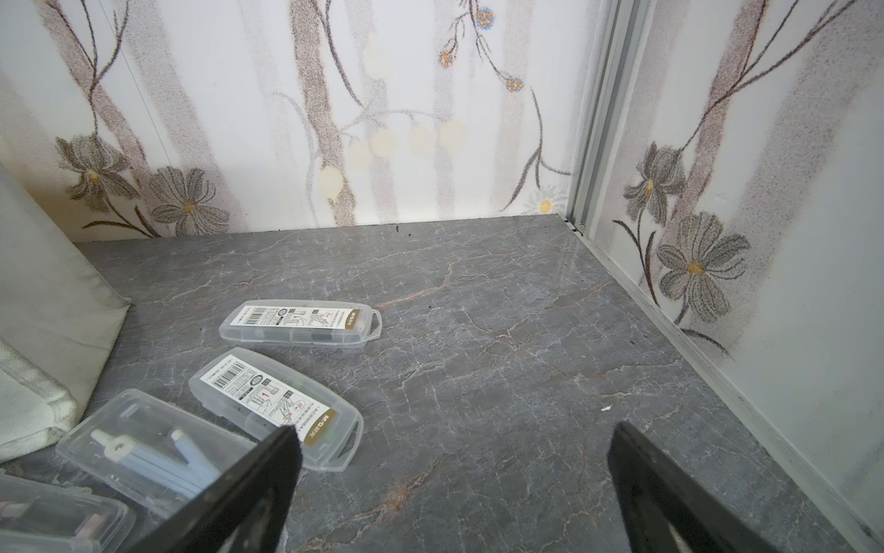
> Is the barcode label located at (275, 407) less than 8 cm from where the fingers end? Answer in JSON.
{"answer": false}
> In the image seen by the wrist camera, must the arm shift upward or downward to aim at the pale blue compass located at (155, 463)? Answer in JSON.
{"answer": "down"}
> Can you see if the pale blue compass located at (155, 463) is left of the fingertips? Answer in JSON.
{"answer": true}
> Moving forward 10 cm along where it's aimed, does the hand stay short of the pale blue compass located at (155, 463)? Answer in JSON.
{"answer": false}
